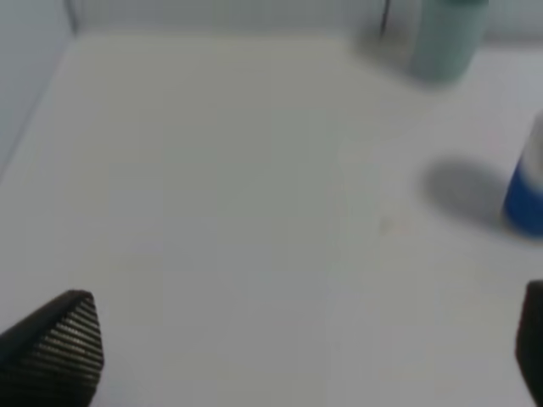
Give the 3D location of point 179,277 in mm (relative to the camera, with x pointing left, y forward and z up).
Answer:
(78, 440, -66)

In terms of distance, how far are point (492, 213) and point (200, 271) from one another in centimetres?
27.7

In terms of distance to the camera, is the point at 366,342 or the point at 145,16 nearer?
the point at 366,342

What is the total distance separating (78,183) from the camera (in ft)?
1.703

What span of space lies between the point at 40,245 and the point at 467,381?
0.370m

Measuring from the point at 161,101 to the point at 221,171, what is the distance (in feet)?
0.470

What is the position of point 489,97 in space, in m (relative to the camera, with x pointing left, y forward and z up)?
(-0.256, 0.611, 0.121)

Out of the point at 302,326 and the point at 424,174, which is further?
the point at 424,174

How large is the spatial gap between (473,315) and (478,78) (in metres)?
0.340

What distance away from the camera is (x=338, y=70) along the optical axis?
2.133ft

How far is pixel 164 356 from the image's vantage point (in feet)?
1.283

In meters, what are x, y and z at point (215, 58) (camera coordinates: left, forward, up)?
(0.071, 0.670, 0.184)

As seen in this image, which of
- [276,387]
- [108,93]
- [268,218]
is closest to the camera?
[276,387]

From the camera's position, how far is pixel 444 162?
536 mm

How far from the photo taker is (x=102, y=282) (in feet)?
1.433

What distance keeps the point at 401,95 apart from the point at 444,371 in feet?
1.125

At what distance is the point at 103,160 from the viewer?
542 millimetres

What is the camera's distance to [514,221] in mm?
475

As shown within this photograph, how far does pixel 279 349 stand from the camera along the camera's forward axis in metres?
0.395

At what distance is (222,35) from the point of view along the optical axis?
70.8 centimetres

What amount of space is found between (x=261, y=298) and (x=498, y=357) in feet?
0.607

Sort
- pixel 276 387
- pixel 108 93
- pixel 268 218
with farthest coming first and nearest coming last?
pixel 108 93 > pixel 268 218 > pixel 276 387

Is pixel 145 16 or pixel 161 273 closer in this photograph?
pixel 161 273
